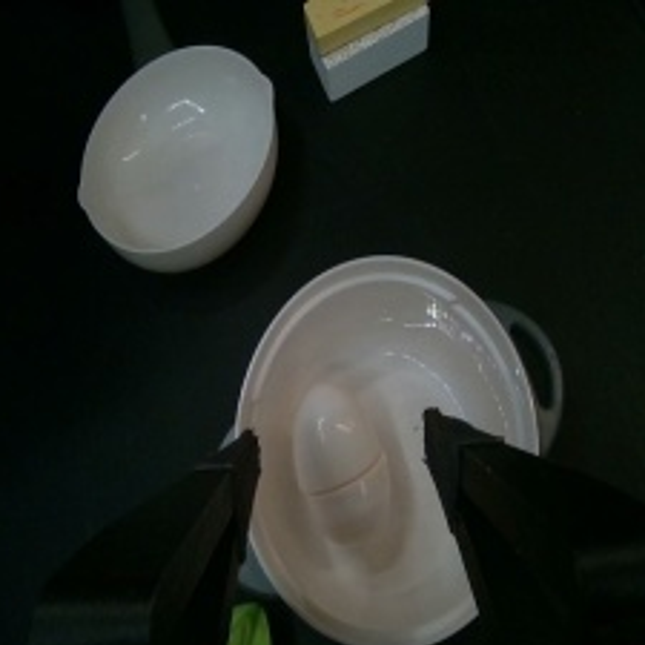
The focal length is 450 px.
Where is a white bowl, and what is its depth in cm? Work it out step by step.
Pixel: (179, 159)
Opposite edges: (118, 91), (252, 224)
Size in the image = sqrt((252 - 118)**2 + (224 - 91)**2) = 189 px
True size ~ 11.4 cm
Depth = focal length * true size / size in the image = 450 * 11.4 / 189 = 27.1 cm
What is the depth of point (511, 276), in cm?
24.1
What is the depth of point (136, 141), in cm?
27.9
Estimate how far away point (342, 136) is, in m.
0.277
